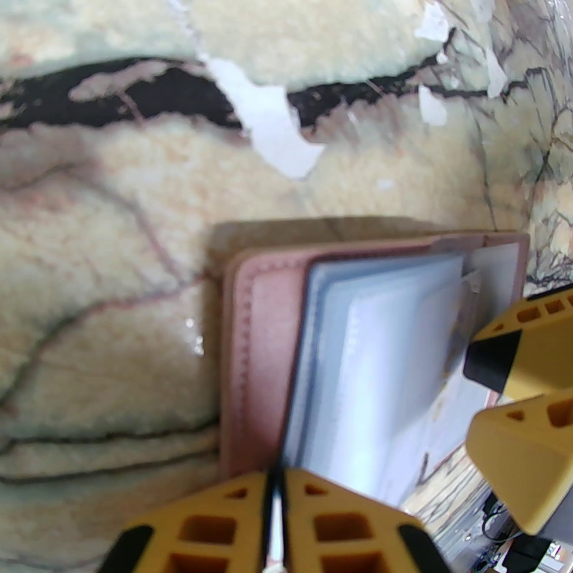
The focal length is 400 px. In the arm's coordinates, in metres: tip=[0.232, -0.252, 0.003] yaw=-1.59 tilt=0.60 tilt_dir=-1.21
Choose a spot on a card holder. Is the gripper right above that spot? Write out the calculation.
Card holder: pixel (251, 352)
Going straight down, the gripper lands at: (254, 469)
Gap right in the image ≈ -0.005 m
Gap up in the image ≈ 0.037 m
Image right, in the arm's axes = (cos(yaw), sin(yaw)) = (cos(-1.59), sin(-1.59)) = (-0.019, -1.000)
Image up, in the arm's axes = (-sin(yaw), cos(yaw)) = (1.000, -0.019)
Move = gap right · image right + gap up · image up = -0.005 · (-0.019, -1.000) + 0.037 · (1.000, -0.019) = (0.037, 0.004) m
Goal = tip + move = (0.232, -0.252) + (0.037, 0.004) = (0.269, -0.248) m
Distance to move = √(0.037² + 0.004²) = 0.037 m
Lined up (within 0.02 m)? 0.037 ≥ 0.02, so no
